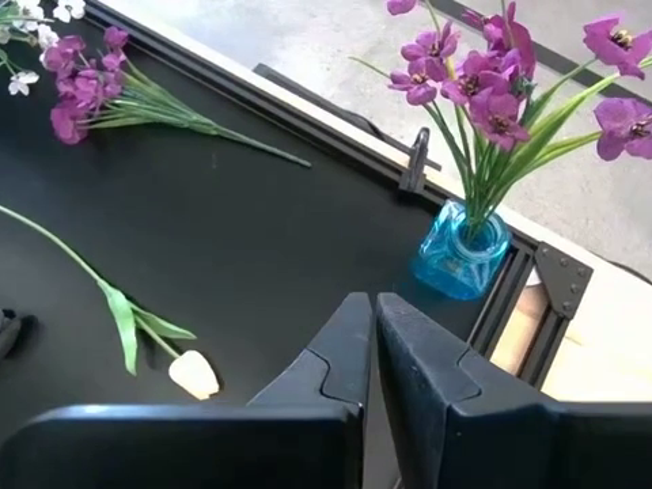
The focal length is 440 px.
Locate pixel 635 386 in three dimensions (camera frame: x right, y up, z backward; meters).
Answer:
(0.308, -0.141, -0.427)

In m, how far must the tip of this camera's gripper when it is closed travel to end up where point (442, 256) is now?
0.278

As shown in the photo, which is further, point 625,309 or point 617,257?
point 617,257

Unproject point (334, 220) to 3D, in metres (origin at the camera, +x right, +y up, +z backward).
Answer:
(0.010, 0.026, -0.479)

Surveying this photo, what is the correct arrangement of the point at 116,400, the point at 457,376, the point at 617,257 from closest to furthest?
the point at 457,376 → the point at 116,400 → the point at 617,257

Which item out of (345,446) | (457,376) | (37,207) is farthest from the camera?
(37,207)

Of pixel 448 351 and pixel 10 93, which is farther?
pixel 10 93

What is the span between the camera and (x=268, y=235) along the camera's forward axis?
474mm

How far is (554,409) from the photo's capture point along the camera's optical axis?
0.037 m

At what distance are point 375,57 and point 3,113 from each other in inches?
50.10

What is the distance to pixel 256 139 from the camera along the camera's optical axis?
0.505m

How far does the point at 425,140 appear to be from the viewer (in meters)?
0.471

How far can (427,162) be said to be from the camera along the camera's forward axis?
484mm

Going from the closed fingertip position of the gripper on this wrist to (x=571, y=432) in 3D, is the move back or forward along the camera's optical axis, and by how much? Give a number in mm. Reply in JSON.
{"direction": "back", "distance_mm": 74}

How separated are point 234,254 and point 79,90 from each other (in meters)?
0.240

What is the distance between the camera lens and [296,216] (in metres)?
0.480

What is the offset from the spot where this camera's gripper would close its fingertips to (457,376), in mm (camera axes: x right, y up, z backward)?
(6, -2, 44)

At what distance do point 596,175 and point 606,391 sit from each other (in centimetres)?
123.0

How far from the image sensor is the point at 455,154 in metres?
0.295

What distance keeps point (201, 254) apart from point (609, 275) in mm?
429

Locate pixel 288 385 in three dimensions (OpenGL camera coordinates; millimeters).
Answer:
(-5, -20, -63)

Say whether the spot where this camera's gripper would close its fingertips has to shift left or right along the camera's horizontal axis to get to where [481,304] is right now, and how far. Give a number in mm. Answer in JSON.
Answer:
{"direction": "right", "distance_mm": 146}

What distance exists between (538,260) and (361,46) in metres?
1.325

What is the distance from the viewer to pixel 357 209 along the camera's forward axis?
0.482 m

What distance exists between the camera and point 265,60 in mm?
1539

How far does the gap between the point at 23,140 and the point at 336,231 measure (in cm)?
36.9

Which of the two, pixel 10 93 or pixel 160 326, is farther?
pixel 10 93
